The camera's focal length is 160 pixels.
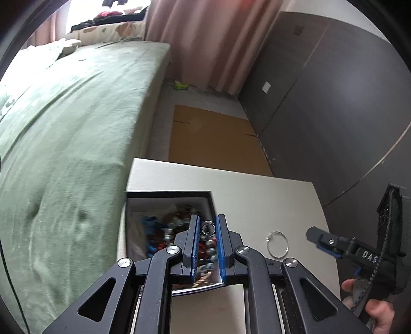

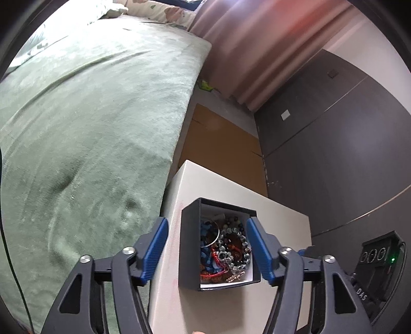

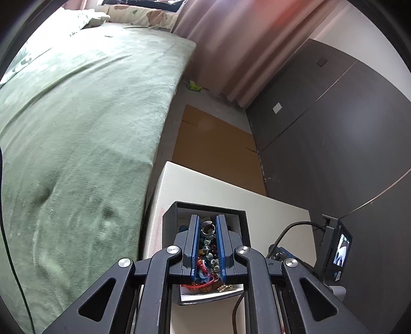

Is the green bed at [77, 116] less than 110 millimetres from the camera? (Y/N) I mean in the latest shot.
N
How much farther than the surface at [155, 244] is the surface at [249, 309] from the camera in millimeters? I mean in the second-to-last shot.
119 millimetres.
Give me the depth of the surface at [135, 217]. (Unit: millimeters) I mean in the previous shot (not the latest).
Approximately 196 millimetres.
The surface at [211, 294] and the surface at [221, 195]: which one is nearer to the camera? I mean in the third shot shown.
I'd say the surface at [211, 294].
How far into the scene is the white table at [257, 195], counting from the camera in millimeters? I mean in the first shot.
Depth: 290 millimetres.
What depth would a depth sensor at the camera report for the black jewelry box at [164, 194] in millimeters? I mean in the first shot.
179 millimetres.
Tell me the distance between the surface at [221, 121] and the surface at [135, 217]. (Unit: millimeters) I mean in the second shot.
Looks like 1181 millimetres.
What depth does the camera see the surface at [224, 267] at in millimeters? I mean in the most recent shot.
The surface at [224, 267] sits about 72 millimetres away.
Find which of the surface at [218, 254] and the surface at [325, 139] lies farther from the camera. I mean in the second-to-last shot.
The surface at [325, 139], by depth.
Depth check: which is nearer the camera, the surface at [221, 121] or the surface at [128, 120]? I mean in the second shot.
The surface at [128, 120] is nearer the lens.
